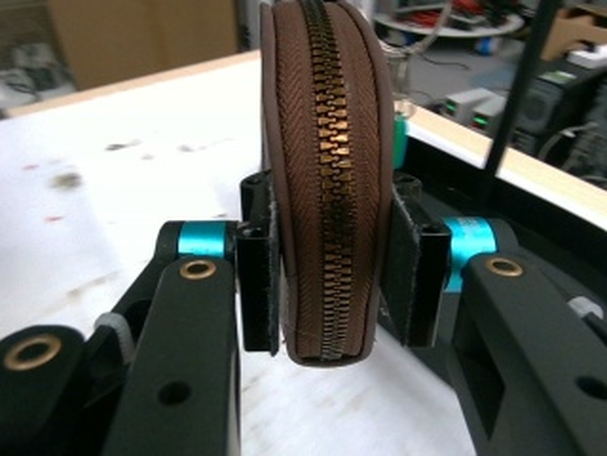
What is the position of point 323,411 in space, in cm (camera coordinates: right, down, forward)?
(1.0, 9.4, 21.2)

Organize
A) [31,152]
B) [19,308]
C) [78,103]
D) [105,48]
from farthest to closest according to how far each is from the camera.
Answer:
[105,48], [78,103], [31,152], [19,308]

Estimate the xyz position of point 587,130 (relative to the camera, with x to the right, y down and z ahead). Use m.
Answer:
(0.981, -0.339, 1.441)

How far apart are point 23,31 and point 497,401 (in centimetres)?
251.2

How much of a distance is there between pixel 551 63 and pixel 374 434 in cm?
167.2

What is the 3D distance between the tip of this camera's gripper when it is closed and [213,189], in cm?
26.5

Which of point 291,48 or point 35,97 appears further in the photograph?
point 35,97

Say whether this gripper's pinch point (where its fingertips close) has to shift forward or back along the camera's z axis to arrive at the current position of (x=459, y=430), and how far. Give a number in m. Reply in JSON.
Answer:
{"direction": "forward", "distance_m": 0.093}

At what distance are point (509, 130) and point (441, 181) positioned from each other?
8.1 cm

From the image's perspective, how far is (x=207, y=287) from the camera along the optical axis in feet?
0.23

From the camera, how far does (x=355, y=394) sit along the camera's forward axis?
21.9 cm

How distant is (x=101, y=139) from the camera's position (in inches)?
16.76

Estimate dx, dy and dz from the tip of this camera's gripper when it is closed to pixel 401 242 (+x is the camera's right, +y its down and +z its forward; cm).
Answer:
(1.6, -0.3, -1.9)

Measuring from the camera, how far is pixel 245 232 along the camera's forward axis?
86 mm

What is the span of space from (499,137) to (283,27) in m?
0.24

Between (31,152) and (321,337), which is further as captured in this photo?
(31,152)

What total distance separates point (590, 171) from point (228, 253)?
5.767ft

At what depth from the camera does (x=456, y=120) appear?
1.72 metres

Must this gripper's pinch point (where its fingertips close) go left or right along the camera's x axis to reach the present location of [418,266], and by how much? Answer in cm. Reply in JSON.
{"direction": "right", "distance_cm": 1.8}

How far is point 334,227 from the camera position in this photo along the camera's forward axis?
3.79 inches

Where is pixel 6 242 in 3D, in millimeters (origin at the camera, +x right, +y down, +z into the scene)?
(-226, 11, 307)

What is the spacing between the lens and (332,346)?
11.0 cm

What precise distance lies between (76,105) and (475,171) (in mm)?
452

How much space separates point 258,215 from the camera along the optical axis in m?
0.09

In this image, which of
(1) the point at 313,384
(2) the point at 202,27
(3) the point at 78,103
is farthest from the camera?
(2) the point at 202,27

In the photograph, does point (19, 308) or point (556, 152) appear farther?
point (556, 152)

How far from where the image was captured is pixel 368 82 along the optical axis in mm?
92
